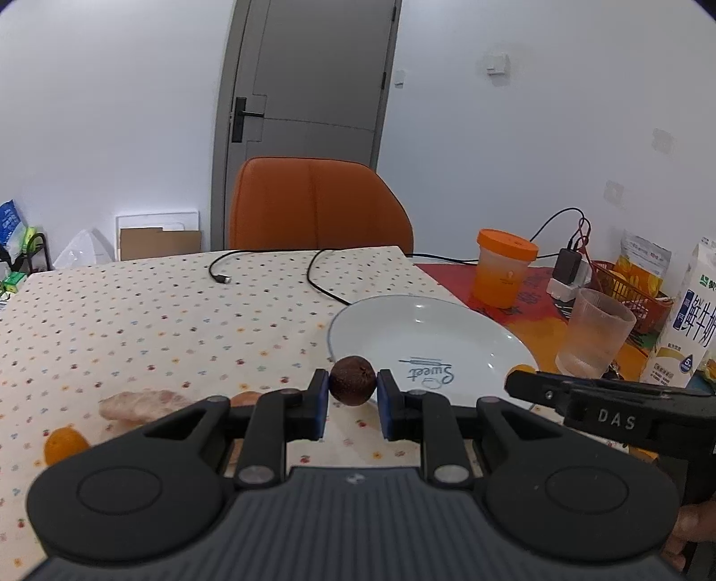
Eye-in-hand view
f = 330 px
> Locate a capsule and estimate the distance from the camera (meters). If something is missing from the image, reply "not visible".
not visible
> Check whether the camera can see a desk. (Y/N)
Y.
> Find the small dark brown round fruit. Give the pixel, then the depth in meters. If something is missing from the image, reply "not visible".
(352,380), 0.138 m
